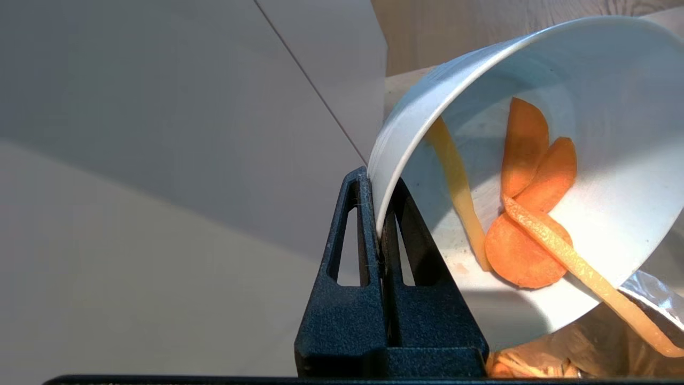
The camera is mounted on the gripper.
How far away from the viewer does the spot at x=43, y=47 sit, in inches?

The camera is 6.6 in from the spot at x=43, y=47.

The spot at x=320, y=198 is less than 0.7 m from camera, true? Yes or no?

yes

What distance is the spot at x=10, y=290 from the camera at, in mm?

151 mm.

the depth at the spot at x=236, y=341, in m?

Approximately 0.283 m.

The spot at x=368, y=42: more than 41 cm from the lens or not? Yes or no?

yes

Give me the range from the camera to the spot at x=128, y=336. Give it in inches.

The spot at x=128, y=336 sits about 7.8 in away.

